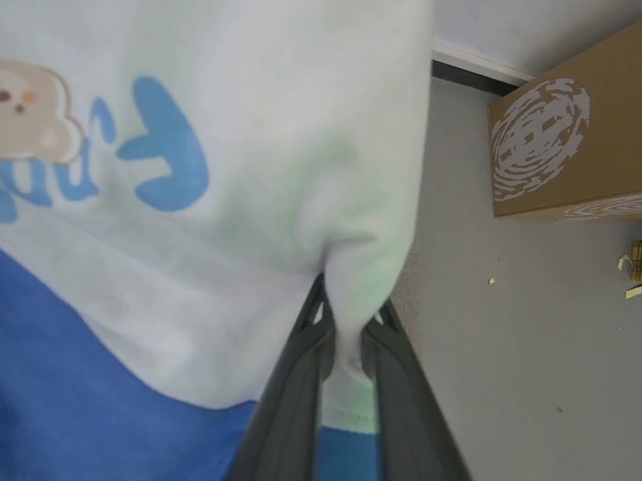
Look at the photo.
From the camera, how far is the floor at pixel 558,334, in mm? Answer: It's roughly 675 mm from the lens.
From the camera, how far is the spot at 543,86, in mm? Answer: It's roughly 551 mm from the lens.
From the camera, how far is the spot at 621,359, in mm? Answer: It's roughly 731 mm from the lens.
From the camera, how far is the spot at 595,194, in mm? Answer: It's roughly 467 mm from the lens.
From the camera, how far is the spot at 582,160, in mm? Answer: It's roughly 485 mm from the lens.
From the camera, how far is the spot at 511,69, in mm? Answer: It's roughly 612 mm from the lens.
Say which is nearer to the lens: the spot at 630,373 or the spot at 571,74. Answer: the spot at 571,74
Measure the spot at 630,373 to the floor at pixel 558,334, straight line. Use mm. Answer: Around 287 mm, point to point.
